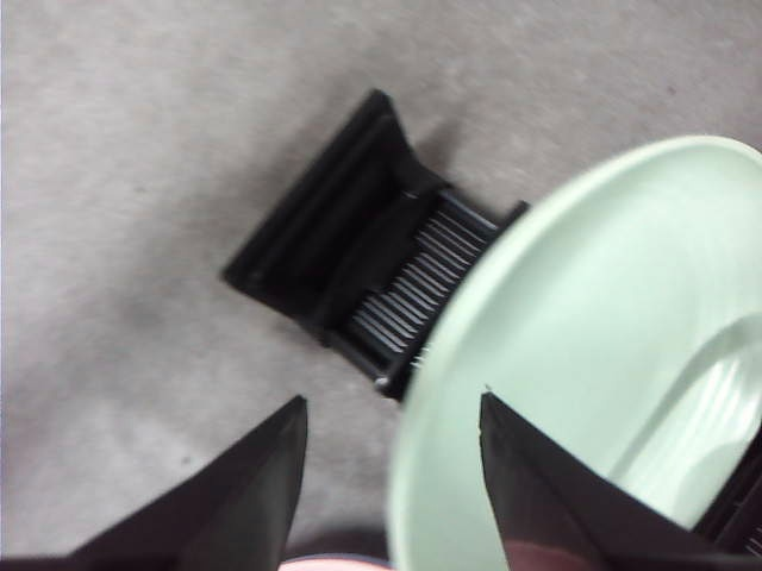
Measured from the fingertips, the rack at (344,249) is 17 cm away.
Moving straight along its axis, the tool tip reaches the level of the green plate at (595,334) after 8 cm.
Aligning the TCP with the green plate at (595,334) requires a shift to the right.
